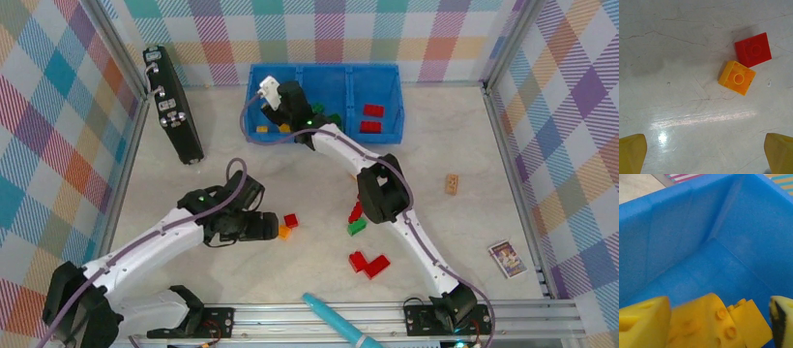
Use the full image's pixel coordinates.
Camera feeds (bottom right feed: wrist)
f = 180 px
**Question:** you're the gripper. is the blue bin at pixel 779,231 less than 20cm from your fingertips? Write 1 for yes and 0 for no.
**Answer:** 1

